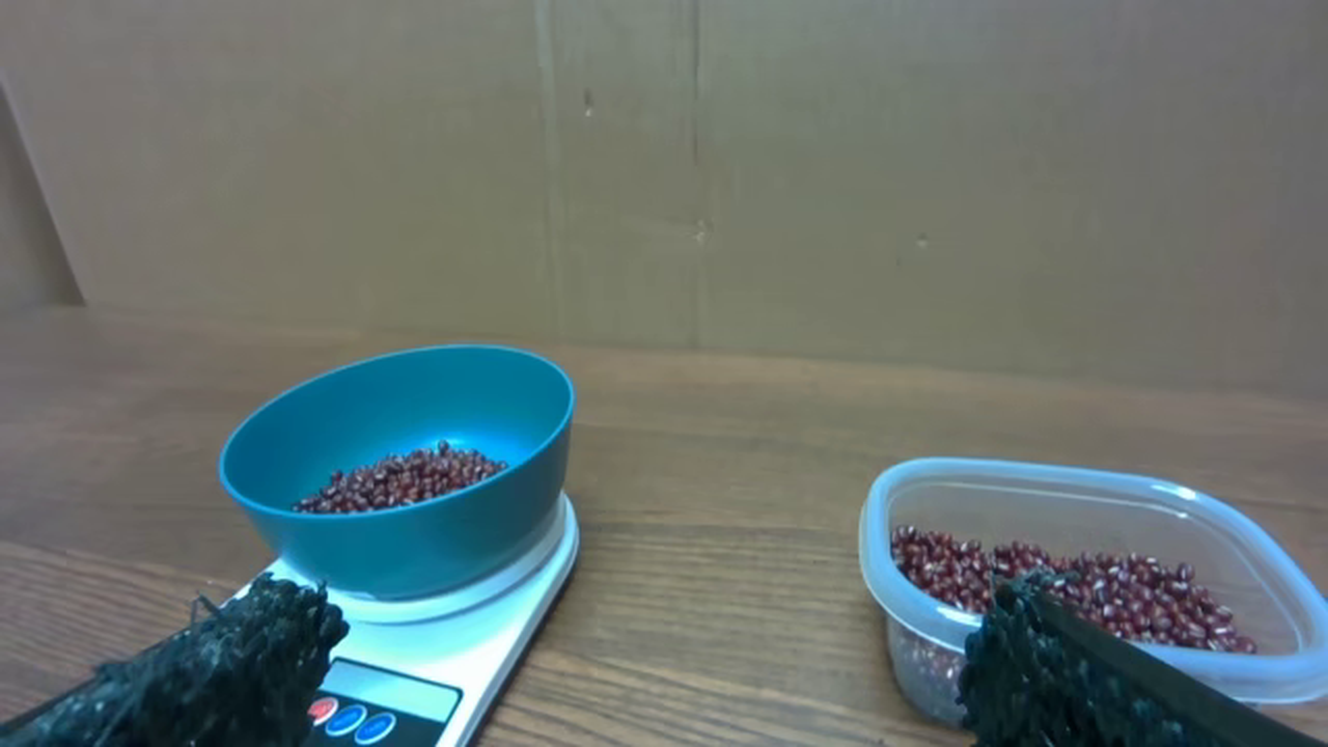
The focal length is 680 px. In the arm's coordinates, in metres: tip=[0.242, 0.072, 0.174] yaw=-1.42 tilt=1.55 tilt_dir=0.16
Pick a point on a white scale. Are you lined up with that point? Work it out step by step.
White scale: at (426, 654)
Where the gripper would land if lowered vertically: below the picture
Offset right in the picture ≈ -0.112 m
Offset up in the picture ≈ 0.142 m
Picture right, in the arm's axes = (cos(yaw), sin(yaw)) = (cos(-1.42), sin(-1.42)) = (0.150, -0.989)
Picture up, in the arm's axes = (-sin(yaw), cos(yaw)) = (0.989, 0.150)
Move = offset right × picture right + offset up × picture up = -0.112 × (0.150, -0.989) + 0.142 × (0.989, 0.150) = (0.124, 0.132) m
New position = tip + move = (0.242, 0.072) + (0.124, 0.132) = (0.366, 0.204) m
Length of the move = √(0.124² + 0.132²) = 0.181 m
Lined up (within 0.02 m)? 0.181 ≥ 0.02, so no
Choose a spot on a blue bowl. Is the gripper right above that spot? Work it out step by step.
Blue bowl: at (482, 397)
Where the gripper would land if lowered vertically: below the picture
Offset right in the picture ≈ -0.115 m
Offset up in the picture ≈ 0.289 m
Picture right, in the arm's axes = (cos(yaw), sin(yaw)) = (cos(-1.42), sin(-1.42)) = (0.150, -0.989)
Picture up, in the arm's axes = (-sin(yaw), cos(yaw)) = (0.989, 0.150)
Move = offset right × picture right + offset up × picture up = -0.115 × (0.150, -0.989) + 0.289 × (0.989, 0.150) = (0.269, 0.157) m
New position = tip + move = (0.242, 0.072) + (0.269, 0.157) = (0.511, 0.229) m
Length of the move = √(0.269² + 0.157²) = 0.311 m
Lined up (within 0.02 m)? 0.311 ≥ 0.02, so no
